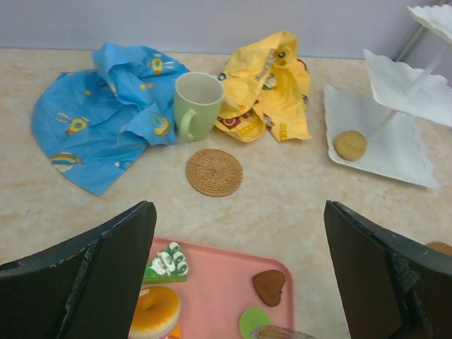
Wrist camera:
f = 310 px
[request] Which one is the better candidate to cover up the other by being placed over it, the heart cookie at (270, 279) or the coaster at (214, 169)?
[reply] the coaster
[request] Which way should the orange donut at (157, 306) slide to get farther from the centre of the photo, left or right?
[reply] left
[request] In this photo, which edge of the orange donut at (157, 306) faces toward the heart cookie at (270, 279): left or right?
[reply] right
